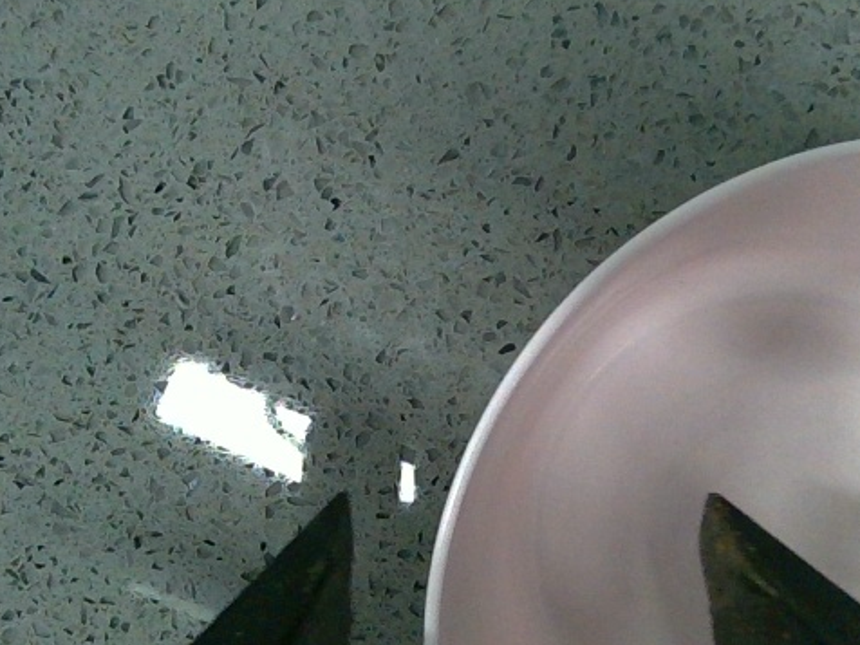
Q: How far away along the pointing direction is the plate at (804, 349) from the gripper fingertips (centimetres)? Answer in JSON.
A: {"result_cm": 2.9}
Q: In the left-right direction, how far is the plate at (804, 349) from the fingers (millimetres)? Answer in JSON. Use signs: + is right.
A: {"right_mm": 51}
